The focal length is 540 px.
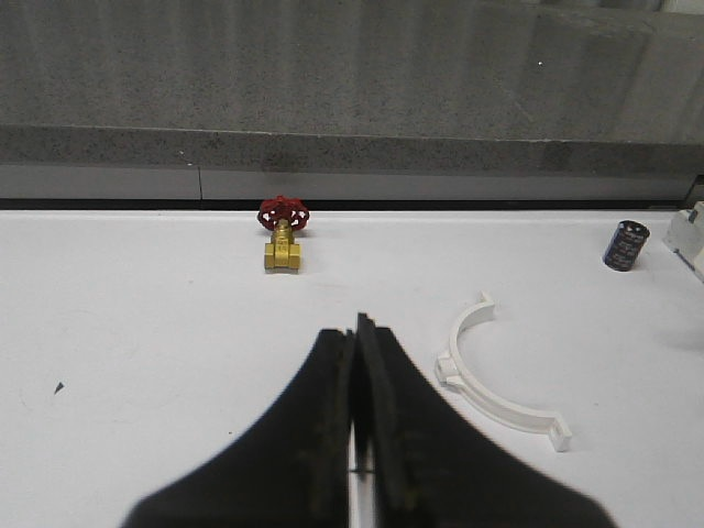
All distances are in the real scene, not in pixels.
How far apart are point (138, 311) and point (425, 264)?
0.889 ft

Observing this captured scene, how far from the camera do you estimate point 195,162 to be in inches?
21.38

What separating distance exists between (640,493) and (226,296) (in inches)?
13.86

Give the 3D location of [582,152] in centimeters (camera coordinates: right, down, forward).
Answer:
(24.6, -9.3, 58.1)

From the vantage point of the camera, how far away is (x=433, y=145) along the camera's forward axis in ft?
1.830

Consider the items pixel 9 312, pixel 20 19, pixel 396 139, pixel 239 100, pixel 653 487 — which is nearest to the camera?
pixel 653 487

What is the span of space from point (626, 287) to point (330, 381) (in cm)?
51.7

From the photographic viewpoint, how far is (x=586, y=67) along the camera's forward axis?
0.754m

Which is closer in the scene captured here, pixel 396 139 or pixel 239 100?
pixel 396 139

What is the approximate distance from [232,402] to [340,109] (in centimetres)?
33.1

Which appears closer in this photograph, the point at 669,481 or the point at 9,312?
the point at 669,481

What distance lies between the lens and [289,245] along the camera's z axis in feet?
1.695

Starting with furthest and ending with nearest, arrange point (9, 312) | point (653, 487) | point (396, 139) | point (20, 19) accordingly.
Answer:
point (20, 19), point (396, 139), point (9, 312), point (653, 487)

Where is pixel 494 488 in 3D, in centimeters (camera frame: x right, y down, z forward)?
(1.6, 2.9, 6.3)

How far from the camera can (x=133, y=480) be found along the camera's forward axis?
13.68 inches

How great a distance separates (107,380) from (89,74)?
36.6 cm

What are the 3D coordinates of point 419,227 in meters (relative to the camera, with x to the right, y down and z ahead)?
(0.074, -0.014, 0.595)

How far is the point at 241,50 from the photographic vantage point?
707 mm

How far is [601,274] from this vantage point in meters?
0.549

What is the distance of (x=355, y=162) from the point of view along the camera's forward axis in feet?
1.841

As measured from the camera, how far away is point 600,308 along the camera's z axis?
50.9 centimetres

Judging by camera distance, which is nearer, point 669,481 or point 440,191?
point 669,481

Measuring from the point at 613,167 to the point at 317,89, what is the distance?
34.3 cm
